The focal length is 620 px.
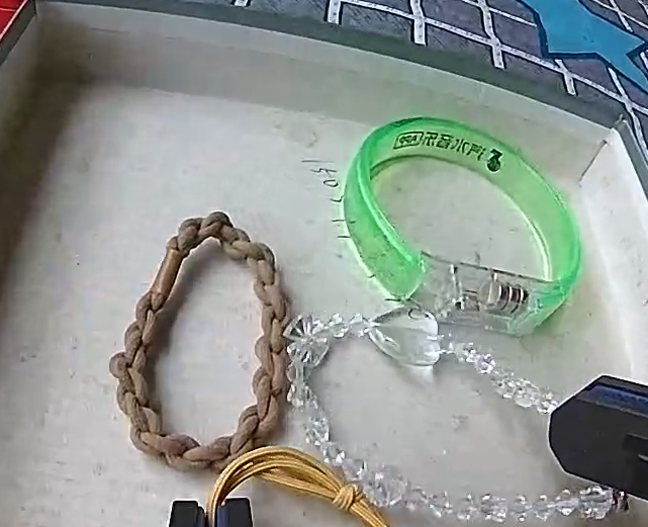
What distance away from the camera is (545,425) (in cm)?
16.0

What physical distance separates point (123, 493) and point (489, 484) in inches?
3.49

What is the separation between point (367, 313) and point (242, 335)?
3.5 cm

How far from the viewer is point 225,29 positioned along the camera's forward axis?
18.6 centimetres

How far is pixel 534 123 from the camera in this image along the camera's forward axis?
0.704ft

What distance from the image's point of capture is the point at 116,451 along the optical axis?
126 mm

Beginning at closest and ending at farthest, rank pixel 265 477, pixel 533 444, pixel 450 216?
pixel 265 477
pixel 533 444
pixel 450 216

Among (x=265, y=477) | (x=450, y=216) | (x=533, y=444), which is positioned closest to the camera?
(x=265, y=477)

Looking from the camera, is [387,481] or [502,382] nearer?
[387,481]

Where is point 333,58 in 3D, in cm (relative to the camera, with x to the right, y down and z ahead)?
(0.5, -6.7, 19.6)

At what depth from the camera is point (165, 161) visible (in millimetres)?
179

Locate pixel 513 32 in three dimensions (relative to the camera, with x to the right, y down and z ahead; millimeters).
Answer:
(101, -121, 299)

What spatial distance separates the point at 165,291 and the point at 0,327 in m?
0.04

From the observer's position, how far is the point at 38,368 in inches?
5.20

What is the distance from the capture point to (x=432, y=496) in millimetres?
140

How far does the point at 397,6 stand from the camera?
280 mm

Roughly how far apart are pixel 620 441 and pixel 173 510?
0.09 meters

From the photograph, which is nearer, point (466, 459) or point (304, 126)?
point (466, 459)

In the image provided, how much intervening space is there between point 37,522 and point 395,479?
0.08 metres

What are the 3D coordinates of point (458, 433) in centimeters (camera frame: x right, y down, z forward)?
(3.5, 4.2, 15.1)

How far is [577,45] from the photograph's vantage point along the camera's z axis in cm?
31.9

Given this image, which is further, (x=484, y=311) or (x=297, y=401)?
(x=484, y=311)

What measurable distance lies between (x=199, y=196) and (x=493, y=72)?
11.1 centimetres
